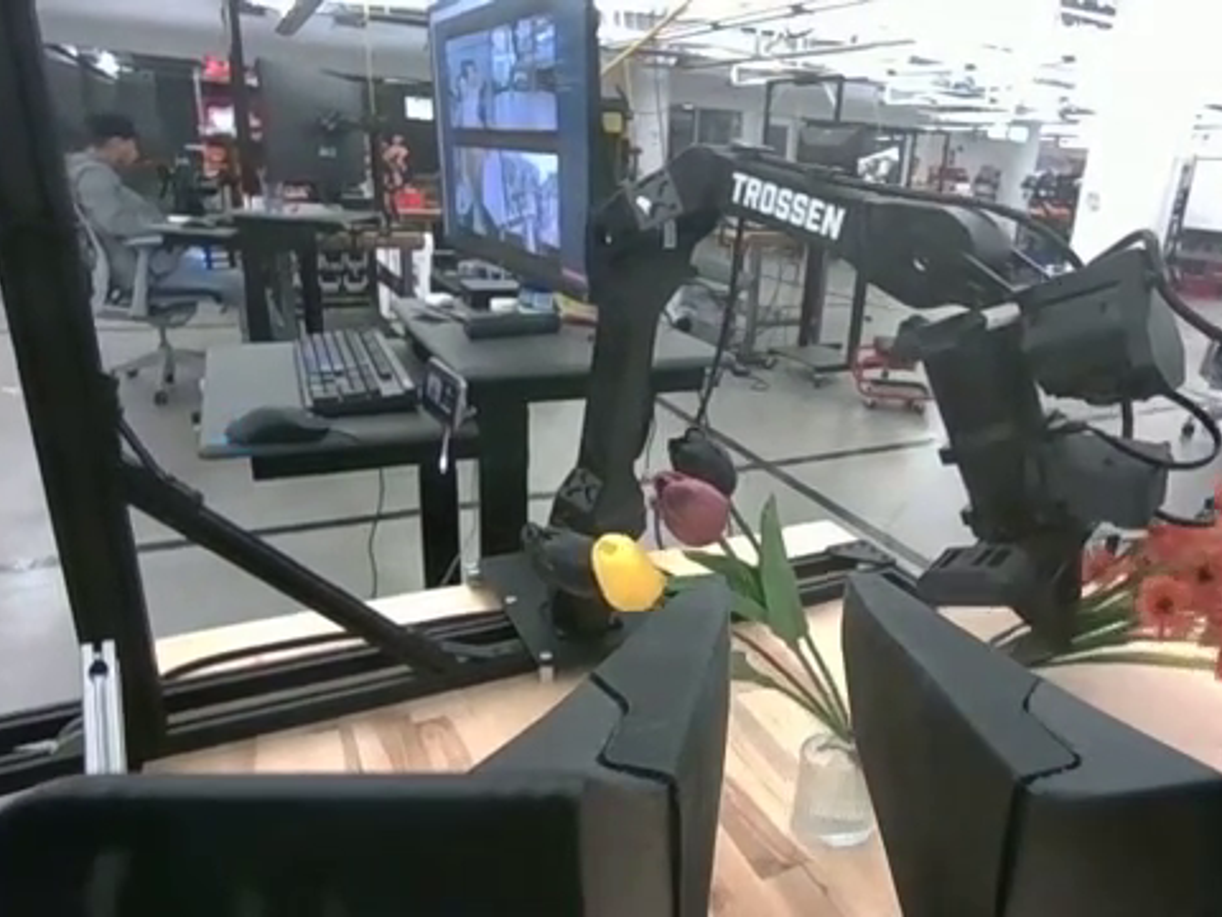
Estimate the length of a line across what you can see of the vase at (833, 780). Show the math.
Actual size ≈ 7.8 cm
Opposite edges: (833, 737), (833, 846)
Size in the image = 846 - 737 = 109 px
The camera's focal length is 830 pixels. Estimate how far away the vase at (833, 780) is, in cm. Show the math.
Distance from the camera = focal length * actual size / size in the image = 830 * 7.8 / 109 = 59.4 cm
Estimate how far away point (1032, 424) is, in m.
0.47
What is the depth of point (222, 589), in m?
2.34
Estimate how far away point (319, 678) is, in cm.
70.3
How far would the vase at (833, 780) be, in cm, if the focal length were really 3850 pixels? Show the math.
Distance from the camera = focal length * actual size / size in the image = 3850 * 7.8 / 109 = 275.5 cm
